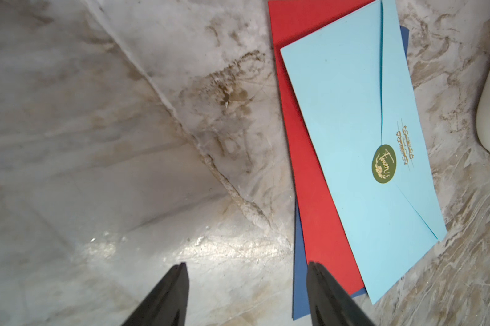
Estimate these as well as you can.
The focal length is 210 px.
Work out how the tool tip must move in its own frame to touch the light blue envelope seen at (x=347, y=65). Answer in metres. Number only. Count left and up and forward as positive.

[-0.076, 0.074, 0.109]

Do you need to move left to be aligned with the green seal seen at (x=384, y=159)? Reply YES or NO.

NO

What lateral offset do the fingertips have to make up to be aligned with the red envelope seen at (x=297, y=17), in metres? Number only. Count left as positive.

-0.034

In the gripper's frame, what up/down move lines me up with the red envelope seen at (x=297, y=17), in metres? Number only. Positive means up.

0.104

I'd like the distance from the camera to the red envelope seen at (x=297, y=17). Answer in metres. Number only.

0.140

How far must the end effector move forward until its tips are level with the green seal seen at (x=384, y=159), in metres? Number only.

0.099

